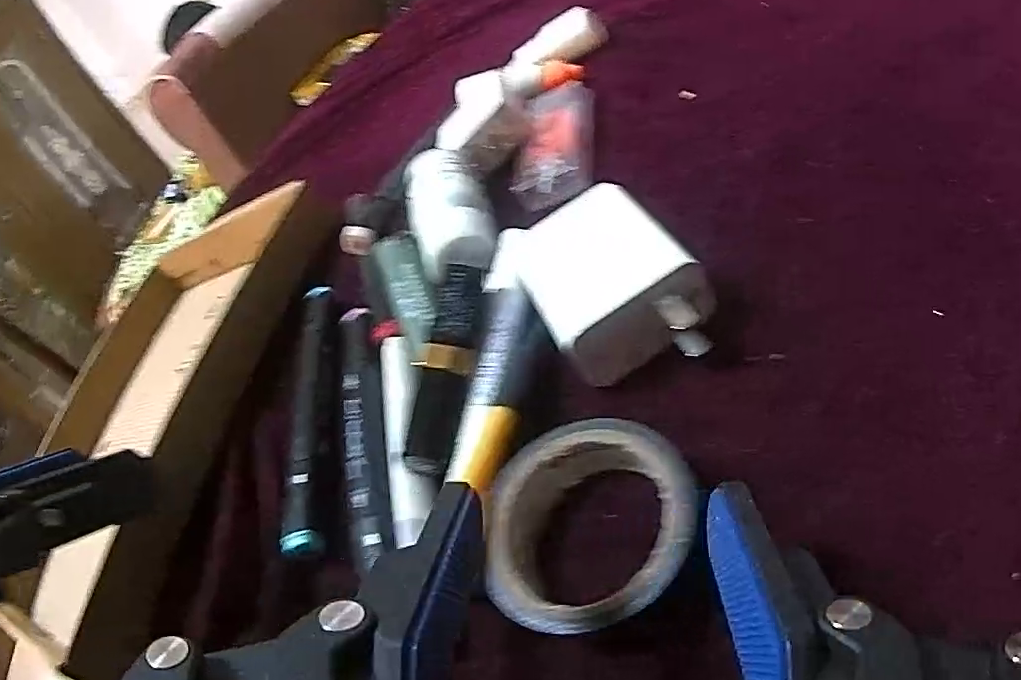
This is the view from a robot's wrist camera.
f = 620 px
Query: What width must the gripper clear to close on the white plug adapter seen at <611, 282>? Reply in plain English.
Result: 4.5 centimetres
Query: Which sits closer to the camera, the white plug adapter seen at <611, 282> or the cardboard tray seen at <162, 377>, in this frame? Reply in plain English.
Result: The white plug adapter sits closer.
Query: Now find how far the white plug adapter seen at <611, 282> is from the cardboard tray seen at <162, 377>. Reply in plain English.
Result: About 33.3 centimetres.
